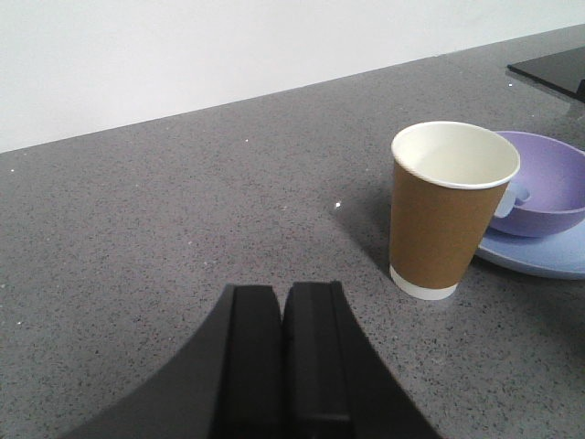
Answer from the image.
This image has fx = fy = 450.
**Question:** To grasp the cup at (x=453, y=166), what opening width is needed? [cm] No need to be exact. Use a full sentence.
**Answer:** The cup at (x=453, y=166) is roughly 7cm across.

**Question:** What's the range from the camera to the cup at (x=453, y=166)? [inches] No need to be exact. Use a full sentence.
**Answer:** The z-distance from the camera to the cup at (x=453, y=166) is 14in.

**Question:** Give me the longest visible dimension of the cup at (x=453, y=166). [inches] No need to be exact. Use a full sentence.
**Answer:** At its longest, the cup at (x=453, y=166) measures roughly 5in.

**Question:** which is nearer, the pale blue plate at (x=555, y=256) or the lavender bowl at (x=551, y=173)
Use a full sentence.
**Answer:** Depth-wise, of the pale blue plate at (x=555, y=256) and the lavender bowl at (x=551, y=173), the nearer is the pale blue plate.

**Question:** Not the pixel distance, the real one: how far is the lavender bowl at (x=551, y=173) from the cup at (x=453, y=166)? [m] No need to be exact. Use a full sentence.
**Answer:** distance from the lavender bowl at (x=551, y=173) to the cup at (x=453, y=166) is roughly 0.18m

